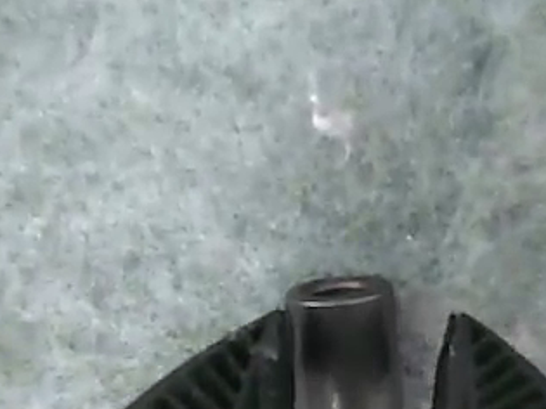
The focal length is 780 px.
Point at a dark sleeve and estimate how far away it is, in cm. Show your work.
Position in the image: (345, 389)
Edge pixels: (295, 394), (400, 385)
Size in the image = √((400 − 295)² + (394 − 385)²) = 105 px
True size ≈ 1.7 cm
Depth = focal length × true size / size in the image = 780 × 1.7 / 105 = 12.6 cm
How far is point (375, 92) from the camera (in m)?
0.129
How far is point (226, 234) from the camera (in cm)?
13.4
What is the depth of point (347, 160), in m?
0.131
